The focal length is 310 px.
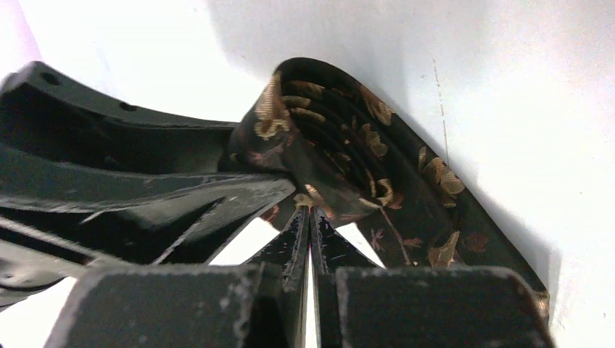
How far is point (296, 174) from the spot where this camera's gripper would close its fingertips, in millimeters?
19

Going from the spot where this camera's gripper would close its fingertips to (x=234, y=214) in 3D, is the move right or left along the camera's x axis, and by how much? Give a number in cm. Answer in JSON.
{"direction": "left", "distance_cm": 3.8}

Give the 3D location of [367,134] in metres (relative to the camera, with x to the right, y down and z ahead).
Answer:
(0.031, -0.021, 0.168)

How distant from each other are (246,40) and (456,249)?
7.14 inches

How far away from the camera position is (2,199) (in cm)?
9.7

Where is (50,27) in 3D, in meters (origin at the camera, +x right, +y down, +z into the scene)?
(-0.374, -0.211, 0.445)

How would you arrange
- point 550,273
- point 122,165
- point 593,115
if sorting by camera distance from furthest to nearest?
1. point 122,165
2. point 550,273
3. point 593,115

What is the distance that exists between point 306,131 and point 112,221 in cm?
10.2

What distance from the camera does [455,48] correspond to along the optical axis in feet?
0.442

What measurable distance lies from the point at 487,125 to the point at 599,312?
95mm

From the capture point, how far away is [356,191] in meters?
0.158

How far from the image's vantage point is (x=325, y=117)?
17.3cm

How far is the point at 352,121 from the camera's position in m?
0.171

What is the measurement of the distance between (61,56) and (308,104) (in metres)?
0.490

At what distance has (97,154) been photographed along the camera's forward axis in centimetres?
15.7

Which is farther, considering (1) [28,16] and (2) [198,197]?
(1) [28,16]

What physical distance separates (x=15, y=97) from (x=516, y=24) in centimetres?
20.6

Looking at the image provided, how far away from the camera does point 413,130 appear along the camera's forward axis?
0.521ft

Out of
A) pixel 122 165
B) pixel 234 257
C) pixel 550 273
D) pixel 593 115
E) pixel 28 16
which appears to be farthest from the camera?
pixel 28 16

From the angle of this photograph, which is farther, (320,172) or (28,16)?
(28,16)

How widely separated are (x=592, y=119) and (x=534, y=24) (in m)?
0.042

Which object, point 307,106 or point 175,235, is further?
point 307,106

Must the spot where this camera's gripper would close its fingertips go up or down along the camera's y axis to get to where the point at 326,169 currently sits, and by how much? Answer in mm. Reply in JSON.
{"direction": "up", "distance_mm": 20}

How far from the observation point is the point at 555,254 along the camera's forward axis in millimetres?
138

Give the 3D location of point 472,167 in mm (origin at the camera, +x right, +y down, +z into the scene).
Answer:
(77, -3, 148)

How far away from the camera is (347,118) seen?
0.172 m

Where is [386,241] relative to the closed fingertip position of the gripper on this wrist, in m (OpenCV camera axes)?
(0.046, 0.021, 0.034)
